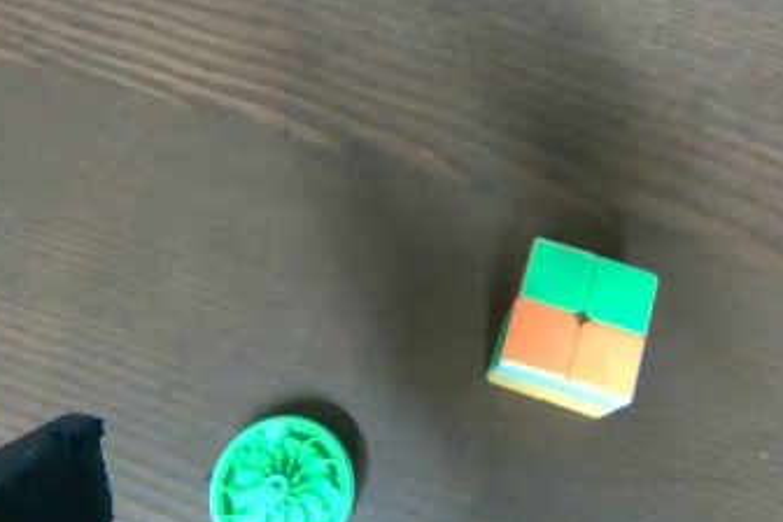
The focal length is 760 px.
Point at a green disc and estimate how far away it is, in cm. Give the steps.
Pixel: (283, 471)
Edge pixels: (210, 491), (353, 491)
Span in pixels = 353 - 210 = 143 px
Real span ~ 5.1 cm
Depth = focal length * real span / span in pixels = 760 * 5.1 / 143 = 27.1 cm
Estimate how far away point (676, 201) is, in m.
0.351
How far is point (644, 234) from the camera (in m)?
0.344
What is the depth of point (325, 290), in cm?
32.4
